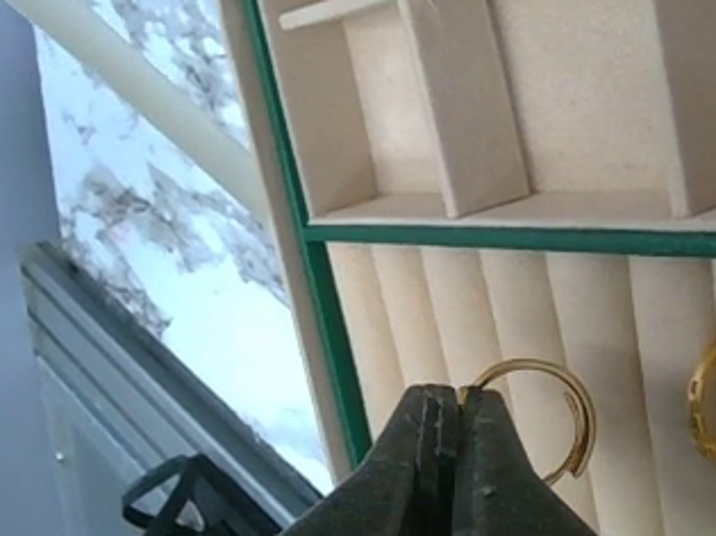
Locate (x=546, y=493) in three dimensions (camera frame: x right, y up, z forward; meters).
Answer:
(0.019, -0.022, 0.096)

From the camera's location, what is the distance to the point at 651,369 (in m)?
0.15

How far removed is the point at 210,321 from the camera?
41.5cm

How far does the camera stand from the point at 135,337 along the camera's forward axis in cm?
49.4

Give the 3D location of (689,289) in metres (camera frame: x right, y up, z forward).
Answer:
(0.048, -0.003, 0.136)

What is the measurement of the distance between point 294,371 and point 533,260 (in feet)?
0.71

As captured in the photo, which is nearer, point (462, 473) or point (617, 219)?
point (462, 473)

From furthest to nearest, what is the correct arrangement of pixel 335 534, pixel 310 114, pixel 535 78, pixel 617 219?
1. pixel 310 114
2. pixel 535 78
3. pixel 617 219
4. pixel 335 534

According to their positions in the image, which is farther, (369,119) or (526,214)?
(369,119)

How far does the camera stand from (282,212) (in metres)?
0.21

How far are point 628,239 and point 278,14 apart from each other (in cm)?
9.7

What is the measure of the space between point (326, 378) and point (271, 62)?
0.227ft

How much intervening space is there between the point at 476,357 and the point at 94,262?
0.35m

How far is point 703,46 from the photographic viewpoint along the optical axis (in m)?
0.13

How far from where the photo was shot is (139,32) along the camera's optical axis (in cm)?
38.9

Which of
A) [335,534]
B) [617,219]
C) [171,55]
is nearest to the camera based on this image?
[335,534]

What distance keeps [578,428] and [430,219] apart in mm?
45

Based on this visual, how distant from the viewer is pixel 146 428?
51.0 cm

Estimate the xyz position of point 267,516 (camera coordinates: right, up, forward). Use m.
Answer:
(-0.037, -0.105, 0.424)

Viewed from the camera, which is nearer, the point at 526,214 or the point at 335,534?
the point at 335,534

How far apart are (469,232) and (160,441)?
36.2 cm

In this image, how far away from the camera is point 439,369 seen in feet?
0.64

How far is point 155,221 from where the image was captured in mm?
431
